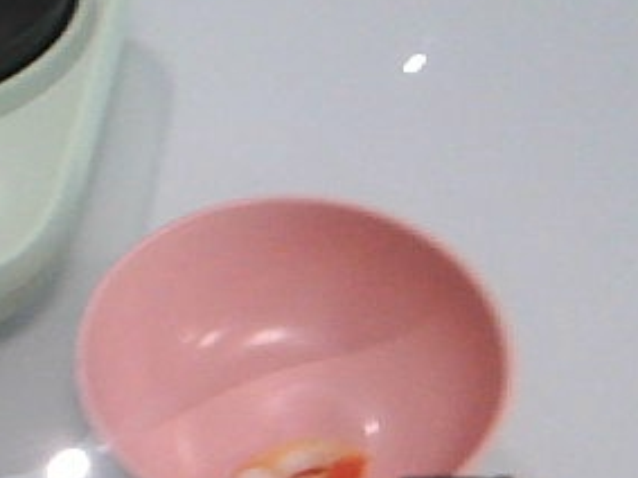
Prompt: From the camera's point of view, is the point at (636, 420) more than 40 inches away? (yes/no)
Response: no

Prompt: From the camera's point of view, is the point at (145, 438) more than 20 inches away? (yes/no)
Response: no

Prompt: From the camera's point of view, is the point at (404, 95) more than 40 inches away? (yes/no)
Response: no

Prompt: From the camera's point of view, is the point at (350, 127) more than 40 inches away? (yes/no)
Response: no

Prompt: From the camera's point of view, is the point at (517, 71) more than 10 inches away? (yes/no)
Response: yes

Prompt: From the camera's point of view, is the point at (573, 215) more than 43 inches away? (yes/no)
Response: no

